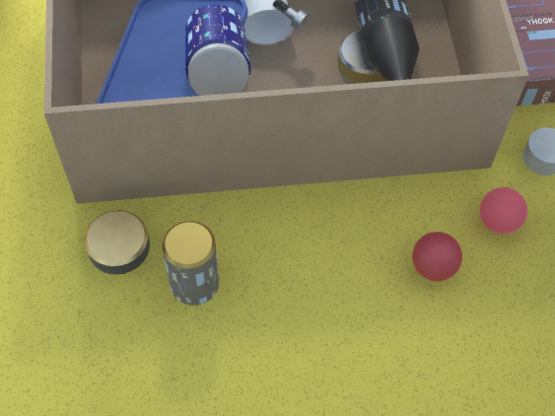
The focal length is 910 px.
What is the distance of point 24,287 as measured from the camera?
1223 millimetres

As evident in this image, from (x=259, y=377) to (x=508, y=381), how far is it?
320 mm

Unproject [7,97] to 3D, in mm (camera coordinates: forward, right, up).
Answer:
(1375, -408, 168)

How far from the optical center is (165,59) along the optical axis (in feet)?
4.364

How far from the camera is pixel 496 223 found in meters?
1.231

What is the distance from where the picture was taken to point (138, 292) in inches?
48.09

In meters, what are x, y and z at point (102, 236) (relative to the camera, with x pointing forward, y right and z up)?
(1.223, -0.236, -0.038)

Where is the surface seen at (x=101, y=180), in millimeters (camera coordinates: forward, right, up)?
(1241, -241, 37)

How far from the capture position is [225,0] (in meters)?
1.376

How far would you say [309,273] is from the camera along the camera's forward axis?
1239mm

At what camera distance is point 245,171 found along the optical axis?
1.259 meters

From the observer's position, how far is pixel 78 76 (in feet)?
4.453

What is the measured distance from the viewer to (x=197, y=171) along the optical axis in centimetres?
124.6

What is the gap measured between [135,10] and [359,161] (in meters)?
0.424
